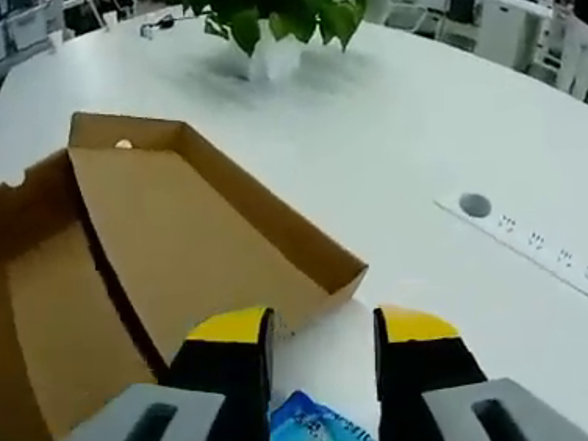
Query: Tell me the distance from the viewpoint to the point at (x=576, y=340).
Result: Around 21.0 cm.
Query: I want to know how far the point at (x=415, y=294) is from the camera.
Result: Close to 27.3 cm.
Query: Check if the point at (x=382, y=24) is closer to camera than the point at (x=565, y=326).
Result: nope
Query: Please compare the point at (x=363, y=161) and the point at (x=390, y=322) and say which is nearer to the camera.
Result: Should be the point at (x=390, y=322).
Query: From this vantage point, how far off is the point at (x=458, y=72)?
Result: 61.3 cm, roughly.
